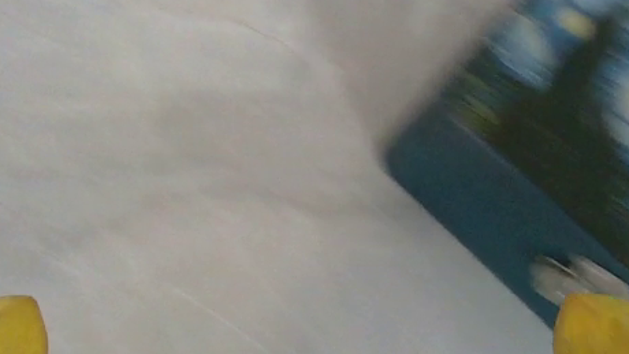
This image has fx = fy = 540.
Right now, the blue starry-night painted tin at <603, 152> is 14 cm from the gripper tips.
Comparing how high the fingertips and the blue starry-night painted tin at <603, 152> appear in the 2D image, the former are lower.
